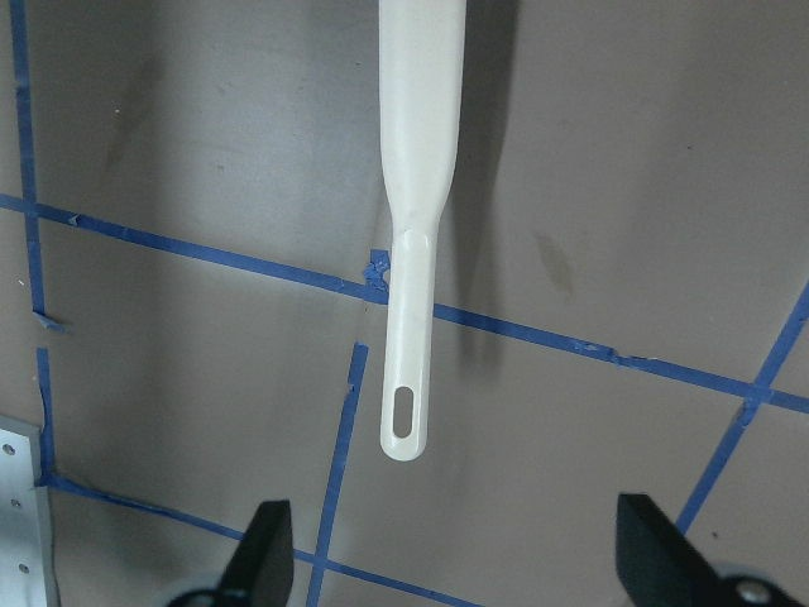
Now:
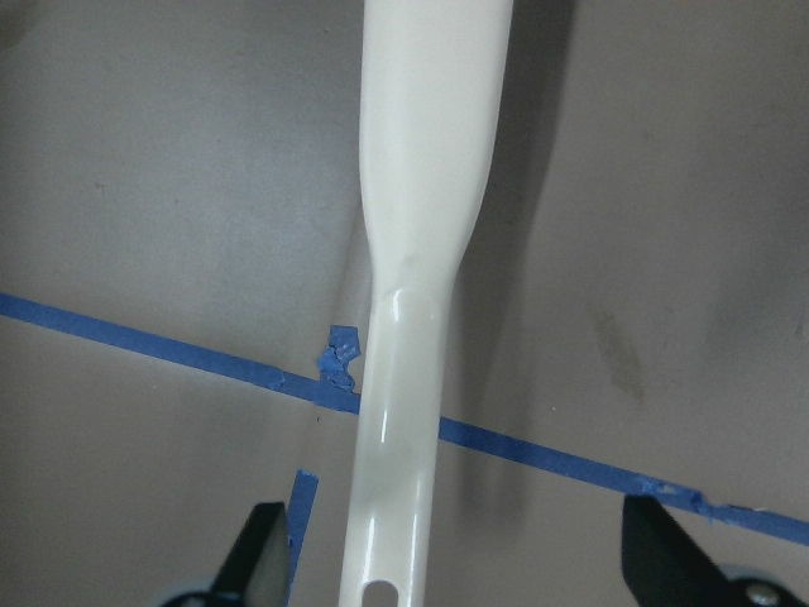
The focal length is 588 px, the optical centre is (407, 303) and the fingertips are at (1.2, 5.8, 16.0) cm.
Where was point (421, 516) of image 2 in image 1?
[425, 355]
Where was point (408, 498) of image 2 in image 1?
[417, 345]
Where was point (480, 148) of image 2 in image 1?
[449, 145]
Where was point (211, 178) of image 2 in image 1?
[291, 159]
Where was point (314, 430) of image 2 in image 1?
[364, 317]
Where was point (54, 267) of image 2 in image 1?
[194, 218]
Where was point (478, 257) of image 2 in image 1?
[462, 202]
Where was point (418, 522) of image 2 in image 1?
[424, 358]
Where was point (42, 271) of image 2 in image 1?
[186, 221]
